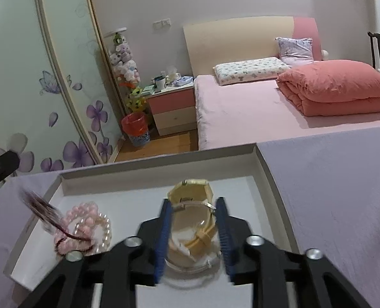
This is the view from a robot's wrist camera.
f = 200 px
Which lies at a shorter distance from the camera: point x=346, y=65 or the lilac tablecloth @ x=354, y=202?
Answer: The lilac tablecloth @ x=354, y=202.
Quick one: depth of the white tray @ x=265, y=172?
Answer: 8.3 inches.
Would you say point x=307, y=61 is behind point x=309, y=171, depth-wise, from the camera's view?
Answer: Yes.
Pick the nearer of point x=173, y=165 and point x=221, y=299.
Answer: Point x=221, y=299.
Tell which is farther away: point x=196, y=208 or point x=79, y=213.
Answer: Point x=79, y=213.
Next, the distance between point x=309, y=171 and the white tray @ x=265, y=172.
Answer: 2.7 inches.
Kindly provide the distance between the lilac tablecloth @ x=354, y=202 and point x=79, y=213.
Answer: 13.9 inches.
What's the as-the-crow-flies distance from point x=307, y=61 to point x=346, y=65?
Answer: 32.7 inches.
